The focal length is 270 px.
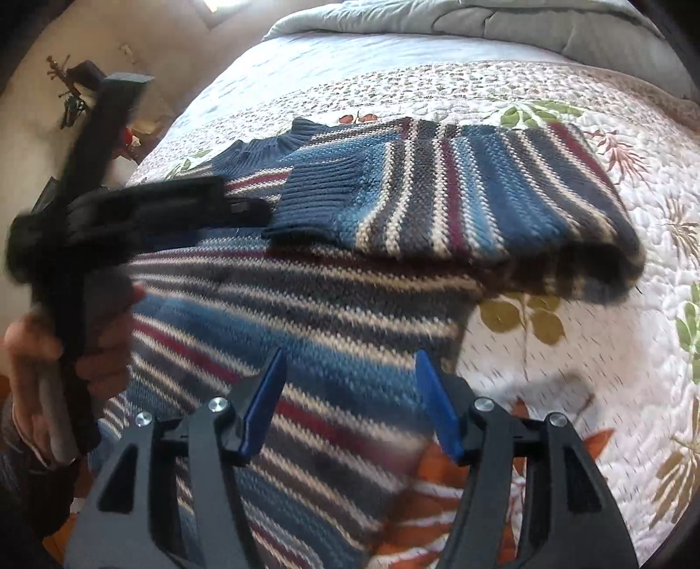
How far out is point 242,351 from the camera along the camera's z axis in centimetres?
17.9

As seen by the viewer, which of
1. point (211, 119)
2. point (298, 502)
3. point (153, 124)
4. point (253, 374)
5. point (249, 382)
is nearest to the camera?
point (249, 382)

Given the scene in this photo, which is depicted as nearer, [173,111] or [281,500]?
[281,500]

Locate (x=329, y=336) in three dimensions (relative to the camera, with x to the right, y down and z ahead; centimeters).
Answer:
(-1.4, 2.9, 15.9)

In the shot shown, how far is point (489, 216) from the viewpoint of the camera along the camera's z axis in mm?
132

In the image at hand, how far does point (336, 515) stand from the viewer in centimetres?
11.2

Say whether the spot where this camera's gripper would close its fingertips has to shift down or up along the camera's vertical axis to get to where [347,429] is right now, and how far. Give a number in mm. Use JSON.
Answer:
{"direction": "down", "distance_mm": 40}

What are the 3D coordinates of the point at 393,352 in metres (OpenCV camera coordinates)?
(0.022, 0.034, 0.140)

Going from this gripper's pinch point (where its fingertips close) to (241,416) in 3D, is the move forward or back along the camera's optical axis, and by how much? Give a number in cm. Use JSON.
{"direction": "back", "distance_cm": 5.8}

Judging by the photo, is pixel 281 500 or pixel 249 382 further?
pixel 281 500

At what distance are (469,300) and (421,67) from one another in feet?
1.40

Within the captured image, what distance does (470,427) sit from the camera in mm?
68

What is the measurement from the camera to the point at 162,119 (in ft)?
5.47

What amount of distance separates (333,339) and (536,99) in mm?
353

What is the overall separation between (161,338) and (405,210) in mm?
250

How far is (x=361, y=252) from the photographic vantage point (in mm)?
173

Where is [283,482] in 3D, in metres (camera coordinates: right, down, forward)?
(-0.042, 0.121, 0.131)

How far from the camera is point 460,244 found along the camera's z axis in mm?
128

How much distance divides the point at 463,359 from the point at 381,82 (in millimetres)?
417

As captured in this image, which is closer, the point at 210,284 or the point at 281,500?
the point at 281,500

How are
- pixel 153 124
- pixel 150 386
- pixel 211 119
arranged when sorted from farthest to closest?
pixel 153 124
pixel 211 119
pixel 150 386

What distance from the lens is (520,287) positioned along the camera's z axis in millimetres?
137

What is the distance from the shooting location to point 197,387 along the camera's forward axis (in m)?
0.18

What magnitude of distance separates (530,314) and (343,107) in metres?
0.36

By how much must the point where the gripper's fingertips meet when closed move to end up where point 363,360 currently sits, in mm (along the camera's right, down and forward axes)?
(5, 3, 15)

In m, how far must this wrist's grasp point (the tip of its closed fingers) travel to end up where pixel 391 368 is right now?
0.02

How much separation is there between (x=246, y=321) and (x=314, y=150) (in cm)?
19.2
